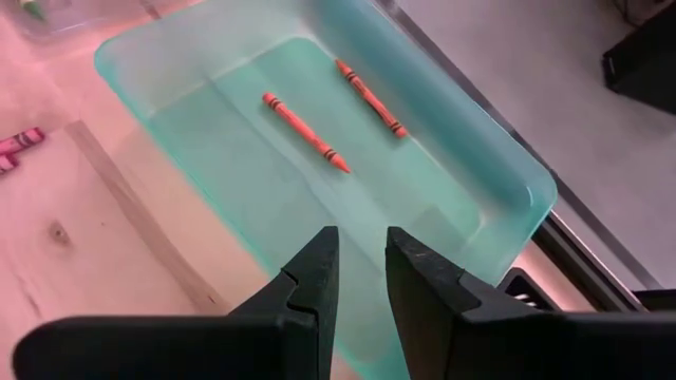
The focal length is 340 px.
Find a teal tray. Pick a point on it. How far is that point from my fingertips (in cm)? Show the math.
Where the fingertips would meet: at (369, 245), depth ≈ 10.9 cm
Teal tray: at (476, 190), depth ≈ 29.2 cm
Forward = object depth - fingertip depth = 29.2 - 10.9 = 18.3 cm
Right of the fingertips ≈ 11.0 cm
Down from the fingertips ≈ -1.6 cm
Distance = √(forward² + right² + down²) = √(18.3² + 11.0² + (-1.6)²) = 21.4 cm
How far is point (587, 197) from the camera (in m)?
1.494
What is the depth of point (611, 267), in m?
1.378
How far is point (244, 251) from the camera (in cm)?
23.2
